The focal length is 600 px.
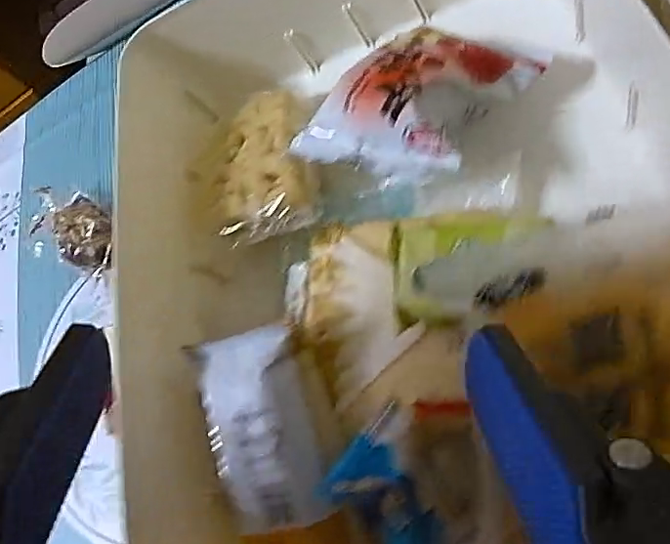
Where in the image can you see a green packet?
[426, 245]

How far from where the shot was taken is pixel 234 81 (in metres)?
0.35

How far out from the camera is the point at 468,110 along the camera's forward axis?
0.24 metres

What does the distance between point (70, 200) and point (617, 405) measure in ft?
1.16

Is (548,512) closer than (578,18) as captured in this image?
Yes

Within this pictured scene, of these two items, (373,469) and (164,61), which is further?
(164,61)

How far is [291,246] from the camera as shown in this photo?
11.69 inches

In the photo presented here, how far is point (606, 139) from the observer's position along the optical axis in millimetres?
265

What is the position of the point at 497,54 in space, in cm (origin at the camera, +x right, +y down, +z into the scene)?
(7.6, -9.7, 25.2)

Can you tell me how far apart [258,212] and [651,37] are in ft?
0.63

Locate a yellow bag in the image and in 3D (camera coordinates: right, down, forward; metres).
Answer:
(628, 361), at (0.088, 0.030, 0.163)

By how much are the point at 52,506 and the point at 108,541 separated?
0.887 ft

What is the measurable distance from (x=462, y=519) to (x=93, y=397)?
0.507 ft

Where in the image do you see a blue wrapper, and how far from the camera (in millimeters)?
(384,508), 205 millimeters

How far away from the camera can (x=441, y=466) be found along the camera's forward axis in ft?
0.69

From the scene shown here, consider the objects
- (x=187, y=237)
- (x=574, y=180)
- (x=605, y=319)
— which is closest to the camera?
(x=605, y=319)

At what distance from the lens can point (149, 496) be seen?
0.711 ft

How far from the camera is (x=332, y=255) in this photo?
0.904ft

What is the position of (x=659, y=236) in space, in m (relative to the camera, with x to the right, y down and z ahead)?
(0.106, -0.008, 0.174)

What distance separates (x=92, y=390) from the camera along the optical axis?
103mm
